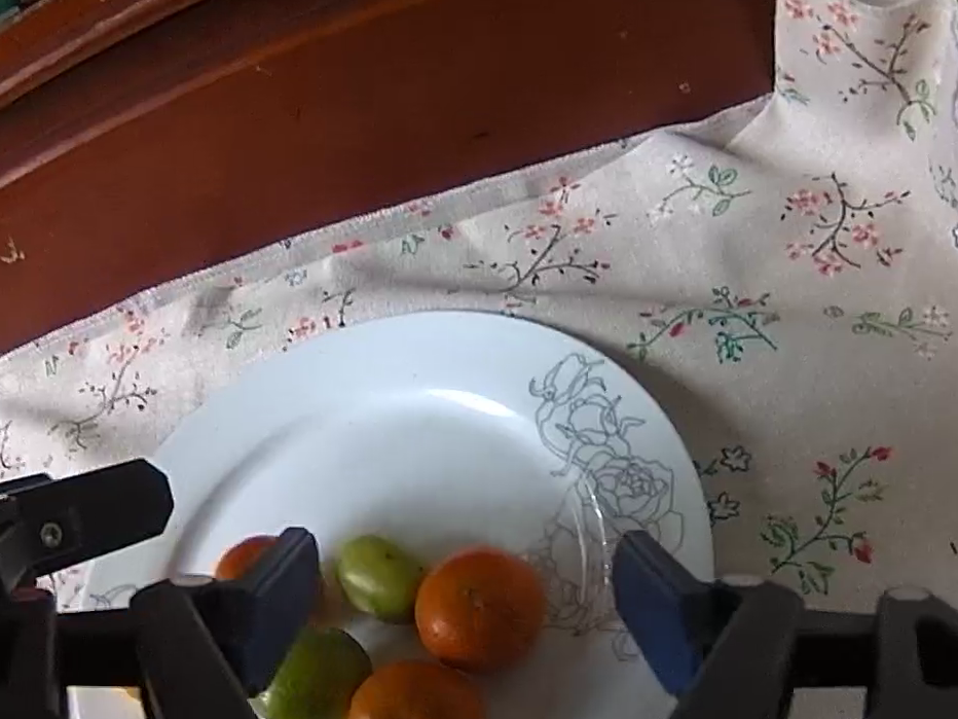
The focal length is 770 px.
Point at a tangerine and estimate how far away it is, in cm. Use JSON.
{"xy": [481, 608], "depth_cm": 17.7}
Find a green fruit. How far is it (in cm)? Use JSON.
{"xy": [378, 575], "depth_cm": 19.8}
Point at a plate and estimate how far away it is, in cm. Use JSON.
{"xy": [435, 432], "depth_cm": 25.0}
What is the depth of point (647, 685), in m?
0.17
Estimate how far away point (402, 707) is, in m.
0.17
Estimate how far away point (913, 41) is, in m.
0.20
